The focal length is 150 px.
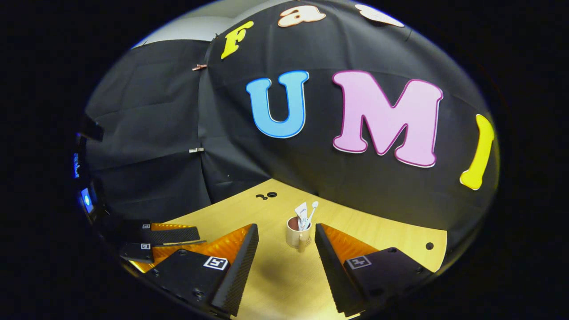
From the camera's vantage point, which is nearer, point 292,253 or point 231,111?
point 292,253

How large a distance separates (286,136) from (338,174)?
10.98 inches

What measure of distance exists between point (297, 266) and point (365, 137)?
1.661 feet

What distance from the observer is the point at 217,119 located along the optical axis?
77.3 cm

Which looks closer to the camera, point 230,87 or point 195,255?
point 195,255

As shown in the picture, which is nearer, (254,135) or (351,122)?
(351,122)

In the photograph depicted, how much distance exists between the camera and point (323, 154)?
1.716 feet

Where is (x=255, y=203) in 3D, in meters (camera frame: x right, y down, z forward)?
(-0.148, 0.228, 0.684)

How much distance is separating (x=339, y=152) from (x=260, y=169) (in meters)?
0.519

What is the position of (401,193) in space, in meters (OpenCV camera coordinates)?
(0.417, 0.118, 0.373)

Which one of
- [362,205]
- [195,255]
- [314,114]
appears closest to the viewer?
[195,255]

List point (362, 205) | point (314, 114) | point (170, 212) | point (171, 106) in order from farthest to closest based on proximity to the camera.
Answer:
point (170, 212) → point (171, 106) → point (362, 205) → point (314, 114)

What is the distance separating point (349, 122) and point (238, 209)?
0.635m

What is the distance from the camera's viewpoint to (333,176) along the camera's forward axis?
1.818 feet

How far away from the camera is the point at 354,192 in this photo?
0.522m

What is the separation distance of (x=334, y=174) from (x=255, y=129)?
426 mm

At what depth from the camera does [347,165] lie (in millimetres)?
479

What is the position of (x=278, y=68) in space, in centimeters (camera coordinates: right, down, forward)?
(-2.6, -42.5, 44.4)

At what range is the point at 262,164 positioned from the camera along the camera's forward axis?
81.3cm

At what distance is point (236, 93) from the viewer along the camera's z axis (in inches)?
23.33

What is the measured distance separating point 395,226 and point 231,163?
3.273 feet

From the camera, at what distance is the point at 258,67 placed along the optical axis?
464 millimetres

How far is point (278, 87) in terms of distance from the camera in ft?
1.585
